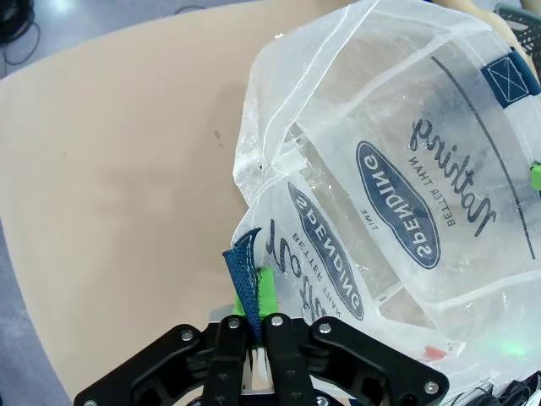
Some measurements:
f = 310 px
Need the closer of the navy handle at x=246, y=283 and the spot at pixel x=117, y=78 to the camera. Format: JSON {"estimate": "navy handle at x=246, y=283"}
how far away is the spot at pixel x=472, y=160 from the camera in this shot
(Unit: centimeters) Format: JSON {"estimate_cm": 22.9}
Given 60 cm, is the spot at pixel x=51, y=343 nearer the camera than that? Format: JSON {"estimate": true}
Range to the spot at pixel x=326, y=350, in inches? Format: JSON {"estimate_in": 3.8}
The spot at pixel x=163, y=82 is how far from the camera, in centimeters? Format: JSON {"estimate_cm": 33.0}
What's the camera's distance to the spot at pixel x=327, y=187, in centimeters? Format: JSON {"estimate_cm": 30.0}
